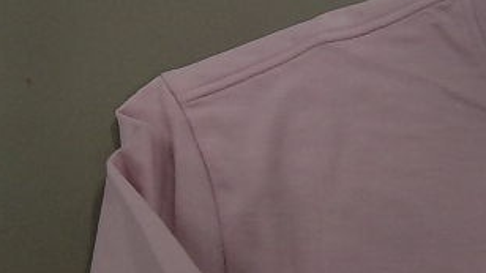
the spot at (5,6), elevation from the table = 0.0 inches
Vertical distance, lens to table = 10.5 inches
